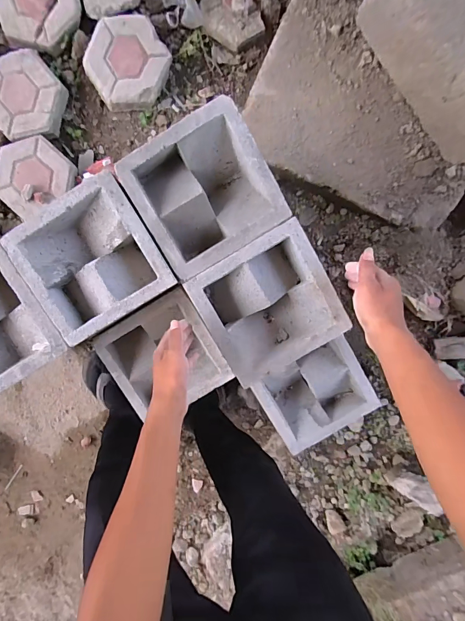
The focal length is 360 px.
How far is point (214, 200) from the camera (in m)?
0.53
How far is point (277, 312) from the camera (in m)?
0.55
